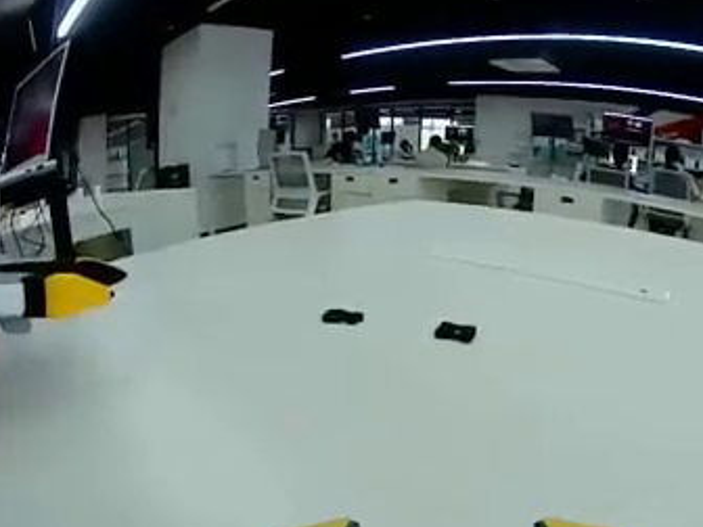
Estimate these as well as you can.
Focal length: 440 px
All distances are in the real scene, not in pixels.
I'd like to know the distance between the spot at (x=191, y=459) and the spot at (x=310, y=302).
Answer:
~22.8 centimeters
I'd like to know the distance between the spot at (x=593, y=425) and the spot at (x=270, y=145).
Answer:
~436.5 centimeters
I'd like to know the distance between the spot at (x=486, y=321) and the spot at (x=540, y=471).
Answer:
~18.6 centimeters
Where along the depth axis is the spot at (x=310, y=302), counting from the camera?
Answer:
~41.3 centimeters
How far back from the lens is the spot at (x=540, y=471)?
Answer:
~17.0 centimeters
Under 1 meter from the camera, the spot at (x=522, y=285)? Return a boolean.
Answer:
true
